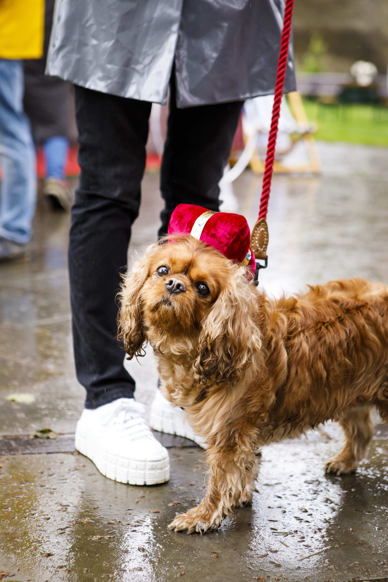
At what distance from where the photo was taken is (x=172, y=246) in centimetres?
198

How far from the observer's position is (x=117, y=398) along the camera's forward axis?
8.03 ft

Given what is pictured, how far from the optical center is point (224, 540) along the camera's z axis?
1.99 metres

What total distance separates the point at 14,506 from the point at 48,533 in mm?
202

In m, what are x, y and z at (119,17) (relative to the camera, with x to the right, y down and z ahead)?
(-0.26, -0.95, 2.19)

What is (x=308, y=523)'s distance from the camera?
2.08 metres

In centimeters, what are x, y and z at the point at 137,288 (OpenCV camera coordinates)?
(-18, -1, 206)

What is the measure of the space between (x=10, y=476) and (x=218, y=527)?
771 mm

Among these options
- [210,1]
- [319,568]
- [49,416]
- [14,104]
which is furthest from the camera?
[14,104]

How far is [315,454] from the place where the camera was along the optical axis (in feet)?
8.45

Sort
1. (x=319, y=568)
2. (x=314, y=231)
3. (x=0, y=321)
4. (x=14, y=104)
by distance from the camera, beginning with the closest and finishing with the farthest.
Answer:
(x=319, y=568)
(x=0, y=321)
(x=14, y=104)
(x=314, y=231)

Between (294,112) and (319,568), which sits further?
(294,112)

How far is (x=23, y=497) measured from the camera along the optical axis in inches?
84.0

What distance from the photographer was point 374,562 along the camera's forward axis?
1882 millimetres

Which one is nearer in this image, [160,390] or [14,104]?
[160,390]

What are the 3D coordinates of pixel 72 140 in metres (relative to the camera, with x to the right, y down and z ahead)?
(-1.64, -2.02, 8.45)

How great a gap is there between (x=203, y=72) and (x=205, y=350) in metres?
1.03

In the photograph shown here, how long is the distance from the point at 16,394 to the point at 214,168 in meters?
1.38

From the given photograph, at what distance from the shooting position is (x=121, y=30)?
221 centimetres

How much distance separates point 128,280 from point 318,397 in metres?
0.75

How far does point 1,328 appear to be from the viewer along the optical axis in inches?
147

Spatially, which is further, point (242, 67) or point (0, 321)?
point (0, 321)

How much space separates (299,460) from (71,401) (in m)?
1.07
